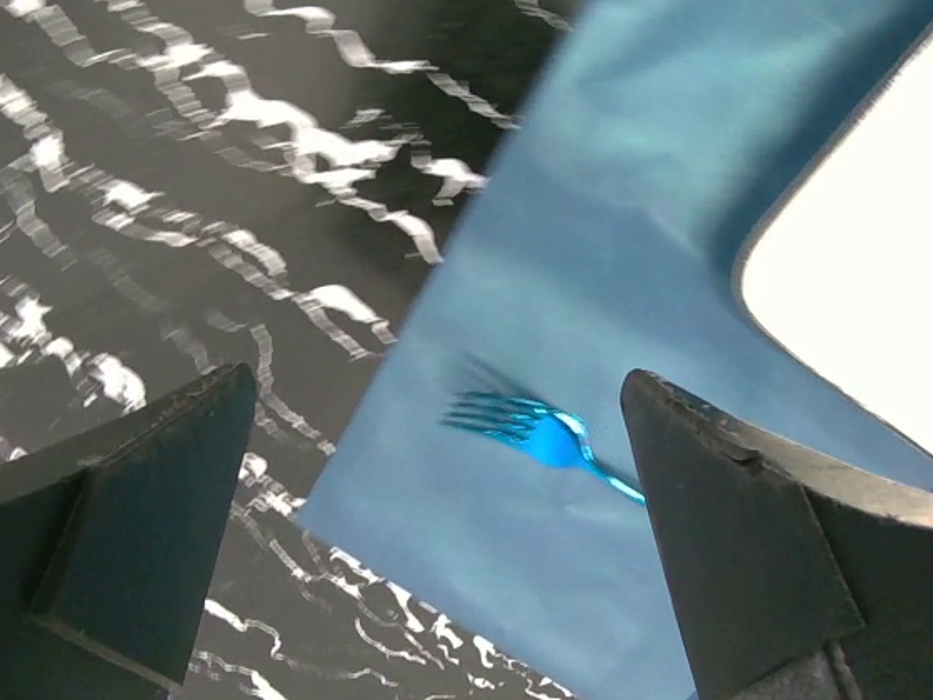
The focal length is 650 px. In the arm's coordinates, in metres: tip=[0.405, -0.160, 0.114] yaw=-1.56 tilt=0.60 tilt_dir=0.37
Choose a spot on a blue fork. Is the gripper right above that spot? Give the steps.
Blue fork: at (542, 432)
Going straight down, the gripper lands at: (504, 282)
Offset right in the picture ≈ 0.017 m
Offset up in the picture ≈ -0.060 m
Picture right, in the arm's axes = (cos(yaw), sin(yaw)) = (cos(-1.56), sin(-1.56)) = (0.011, -1.000)
Picture up, in the arm's axes = (-sin(yaw), cos(yaw)) = (1.000, 0.011)
Move = offset right × picture right + offset up × picture up = 0.017 × (0.011, -1.000) + (-0.060) × (1.000, 0.011) = (-0.060, -0.018) m
Goal = tip + move = (0.405, -0.160) + (-0.060, -0.018) = (0.345, -0.178) m
Distance to move = √((-0.060)² + (-0.018)²) = 0.063 m
Lined up (within 0.02 m)? 0.063 ≥ 0.02, so no
